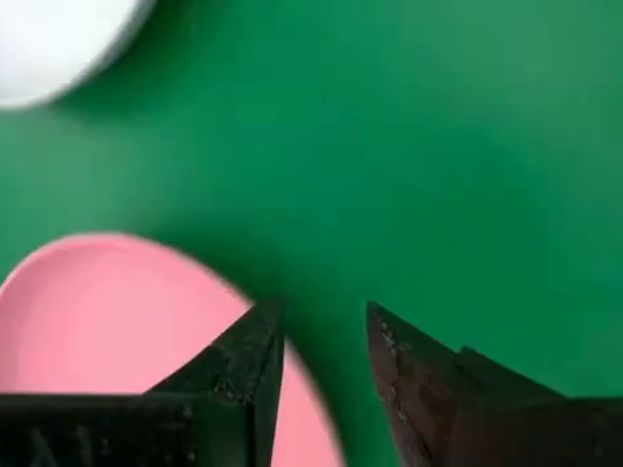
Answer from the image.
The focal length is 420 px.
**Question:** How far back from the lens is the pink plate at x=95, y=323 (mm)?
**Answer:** The pink plate at x=95, y=323 sits about 210 mm away.

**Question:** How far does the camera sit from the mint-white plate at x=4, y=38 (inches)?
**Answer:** Roughly 8.0 in.

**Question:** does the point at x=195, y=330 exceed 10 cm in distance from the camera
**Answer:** Yes.

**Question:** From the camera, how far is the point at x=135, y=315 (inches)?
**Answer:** About 7.9 in from the camera.

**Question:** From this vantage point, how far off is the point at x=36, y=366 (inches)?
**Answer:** 8.6 in from the camera.

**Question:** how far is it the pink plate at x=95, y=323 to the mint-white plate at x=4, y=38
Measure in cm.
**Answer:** approx 15.5 cm

